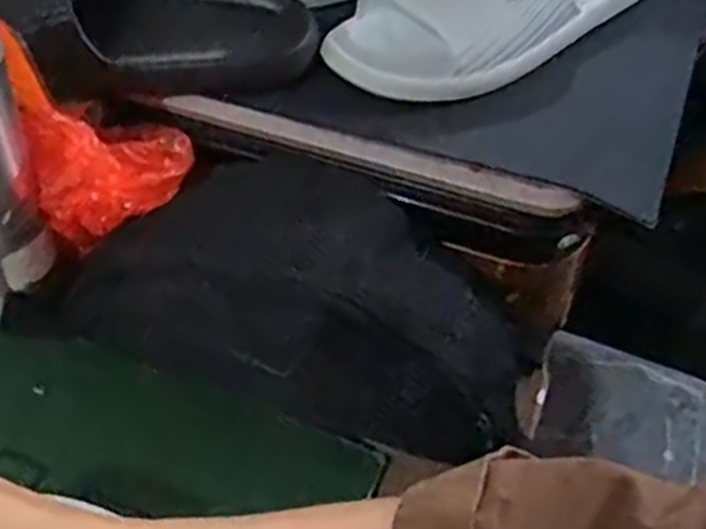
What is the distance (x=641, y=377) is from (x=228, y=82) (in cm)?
100.1

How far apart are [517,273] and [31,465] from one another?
304 mm

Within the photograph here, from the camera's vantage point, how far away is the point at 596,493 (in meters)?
0.339

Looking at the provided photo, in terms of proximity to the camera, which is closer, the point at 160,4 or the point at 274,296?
the point at 274,296

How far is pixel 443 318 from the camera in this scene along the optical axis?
0.493 meters

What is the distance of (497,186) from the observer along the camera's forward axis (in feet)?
1.658

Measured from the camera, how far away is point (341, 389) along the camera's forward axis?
48.3 cm

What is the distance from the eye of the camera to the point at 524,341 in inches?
21.92

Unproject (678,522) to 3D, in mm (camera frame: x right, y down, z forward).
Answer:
(113, 90, 318)

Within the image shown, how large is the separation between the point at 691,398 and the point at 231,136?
3.342ft

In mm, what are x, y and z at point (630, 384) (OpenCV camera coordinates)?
(421, 180, 1363)

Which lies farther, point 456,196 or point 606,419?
point 606,419

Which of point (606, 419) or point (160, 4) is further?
point (606, 419)

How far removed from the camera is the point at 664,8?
625 millimetres

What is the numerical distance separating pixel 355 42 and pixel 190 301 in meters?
0.218

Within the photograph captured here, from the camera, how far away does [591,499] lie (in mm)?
338

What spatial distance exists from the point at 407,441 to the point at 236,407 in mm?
97

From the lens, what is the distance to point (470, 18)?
0.541 m

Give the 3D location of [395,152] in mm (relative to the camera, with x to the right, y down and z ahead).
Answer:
(26, -68, 523)

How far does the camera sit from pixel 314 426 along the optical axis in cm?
49.5

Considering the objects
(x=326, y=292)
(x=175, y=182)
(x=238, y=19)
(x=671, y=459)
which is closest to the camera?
(x=326, y=292)

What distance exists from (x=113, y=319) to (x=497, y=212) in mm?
233

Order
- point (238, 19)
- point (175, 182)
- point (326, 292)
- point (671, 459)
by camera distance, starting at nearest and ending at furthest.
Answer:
point (326, 292) < point (175, 182) < point (238, 19) < point (671, 459)
